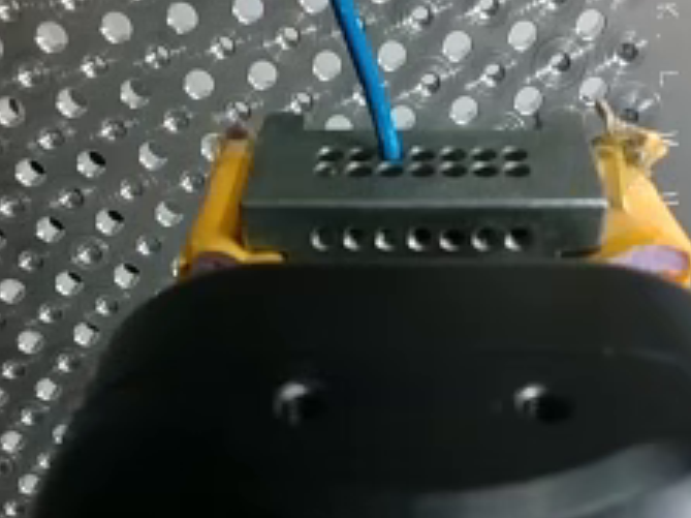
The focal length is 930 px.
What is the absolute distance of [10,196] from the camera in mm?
311

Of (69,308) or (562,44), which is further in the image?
(69,308)

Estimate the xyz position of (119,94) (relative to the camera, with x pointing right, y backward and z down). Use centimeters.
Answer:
(-7.0, -29.4, -5.1)

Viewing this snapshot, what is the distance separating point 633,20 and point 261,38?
11.2 cm

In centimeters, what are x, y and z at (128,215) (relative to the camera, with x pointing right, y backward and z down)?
(-7.2, -31.1, -1.4)

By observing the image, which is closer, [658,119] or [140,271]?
[658,119]

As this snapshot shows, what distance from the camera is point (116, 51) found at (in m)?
0.29

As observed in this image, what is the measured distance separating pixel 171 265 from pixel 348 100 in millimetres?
84

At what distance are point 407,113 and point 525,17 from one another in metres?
0.05

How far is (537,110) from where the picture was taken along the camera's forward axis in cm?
29.2

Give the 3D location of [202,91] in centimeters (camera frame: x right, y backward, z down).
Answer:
(-4.4, -29.4, -5.2)

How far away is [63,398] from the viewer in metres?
0.34

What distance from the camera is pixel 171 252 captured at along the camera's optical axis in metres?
0.32

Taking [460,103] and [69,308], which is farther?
[69,308]

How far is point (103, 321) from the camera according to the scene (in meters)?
0.33

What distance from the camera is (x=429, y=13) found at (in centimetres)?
28.1

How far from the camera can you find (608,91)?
0.29 meters

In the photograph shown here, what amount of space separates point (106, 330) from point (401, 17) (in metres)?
0.15

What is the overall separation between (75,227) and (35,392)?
6.9cm

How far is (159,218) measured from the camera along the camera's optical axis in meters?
0.31

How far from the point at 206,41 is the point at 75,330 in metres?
0.11
